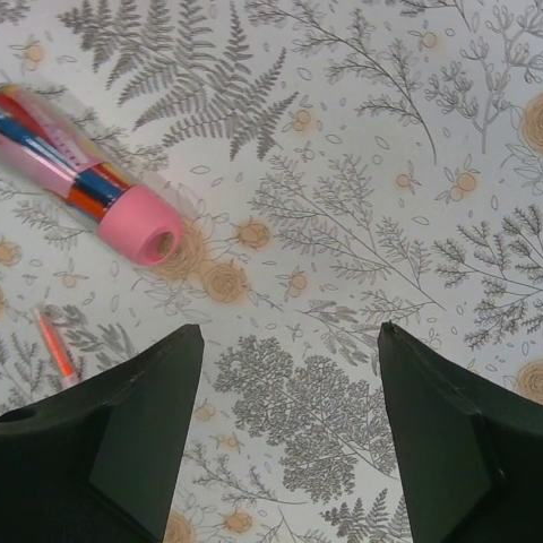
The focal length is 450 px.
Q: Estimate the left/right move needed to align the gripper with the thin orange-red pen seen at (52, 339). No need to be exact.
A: Taken left-right from the claw, the thin orange-red pen seen at (52, 339) is located 17 cm left.
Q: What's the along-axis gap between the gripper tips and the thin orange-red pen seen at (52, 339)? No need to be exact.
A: Along the tool axis, the thin orange-red pen seen at (52, 339) sits beyond the tool tip by 8 cm.
